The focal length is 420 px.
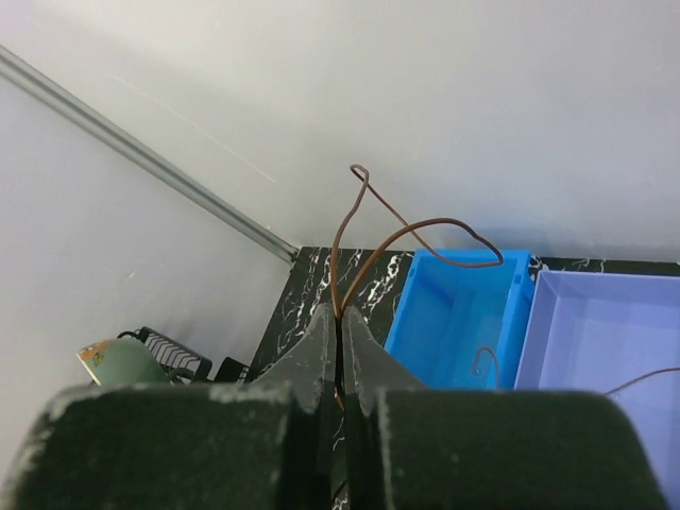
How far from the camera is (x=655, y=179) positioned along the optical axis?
361mm

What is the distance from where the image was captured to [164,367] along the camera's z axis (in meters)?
0.649

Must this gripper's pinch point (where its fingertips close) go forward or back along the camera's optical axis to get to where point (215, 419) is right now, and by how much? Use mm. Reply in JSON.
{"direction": "back", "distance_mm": 117}

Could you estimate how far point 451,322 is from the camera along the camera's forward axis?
60.4cm

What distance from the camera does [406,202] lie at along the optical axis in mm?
566

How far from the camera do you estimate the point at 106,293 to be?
2.345 feet

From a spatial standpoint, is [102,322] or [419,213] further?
[102,322]

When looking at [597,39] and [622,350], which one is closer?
[597,39]

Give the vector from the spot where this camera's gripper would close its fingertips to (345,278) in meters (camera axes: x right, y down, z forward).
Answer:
(0.005, 0.017, 0.646)

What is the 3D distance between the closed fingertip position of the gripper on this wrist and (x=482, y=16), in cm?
24.7

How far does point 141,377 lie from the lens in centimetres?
57.1

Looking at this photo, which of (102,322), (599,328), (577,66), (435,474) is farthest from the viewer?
(102,322)

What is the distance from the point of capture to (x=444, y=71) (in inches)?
13.22

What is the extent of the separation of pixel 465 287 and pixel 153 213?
1.845 ft

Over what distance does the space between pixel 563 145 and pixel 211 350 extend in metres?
0.736

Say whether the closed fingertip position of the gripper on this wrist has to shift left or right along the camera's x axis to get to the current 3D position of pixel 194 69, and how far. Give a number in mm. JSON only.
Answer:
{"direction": "left", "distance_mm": 163}

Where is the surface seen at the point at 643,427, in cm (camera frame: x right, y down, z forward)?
(29.8, 16.8, 41.0)

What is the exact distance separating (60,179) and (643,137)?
2.510 feet

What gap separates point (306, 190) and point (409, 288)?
0.227 m

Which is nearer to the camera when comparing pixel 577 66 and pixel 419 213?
pixel 577 66

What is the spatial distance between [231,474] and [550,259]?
1.974 ft

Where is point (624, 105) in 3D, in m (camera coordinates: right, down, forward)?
(0.208, -0.114, 0.305)

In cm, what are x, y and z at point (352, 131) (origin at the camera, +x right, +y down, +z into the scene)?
(0.9, -14.1, 45.7)

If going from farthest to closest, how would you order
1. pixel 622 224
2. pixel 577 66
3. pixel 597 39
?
pixel 622 224, pixel 577 66, pixel 597 39

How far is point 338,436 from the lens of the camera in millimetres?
91

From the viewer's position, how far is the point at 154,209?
760 millimetres

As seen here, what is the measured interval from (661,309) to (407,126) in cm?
34.0
